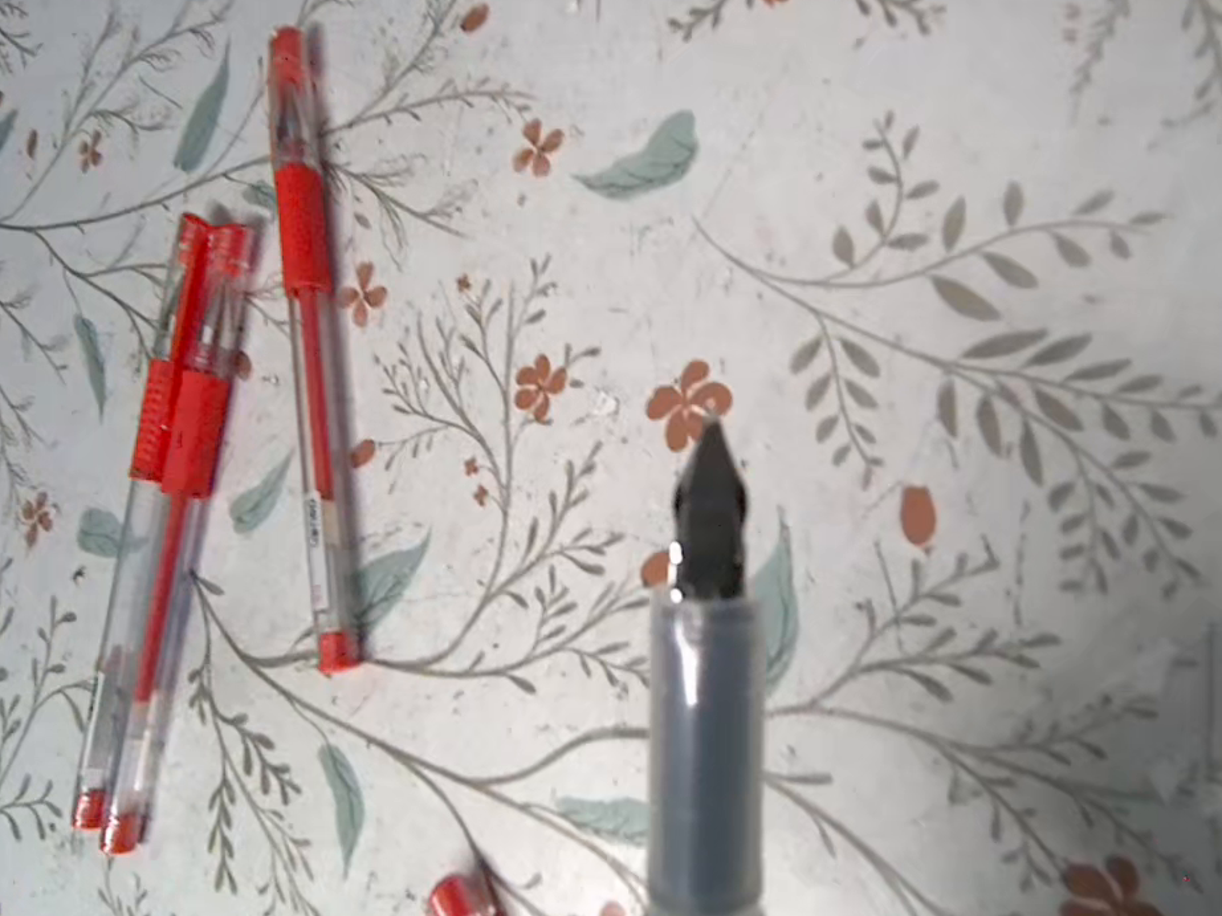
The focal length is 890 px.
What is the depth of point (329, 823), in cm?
19.9
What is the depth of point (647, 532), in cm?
17.2
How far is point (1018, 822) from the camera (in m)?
0.14
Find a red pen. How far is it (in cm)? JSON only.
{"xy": [292, 86], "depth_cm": 21.9}
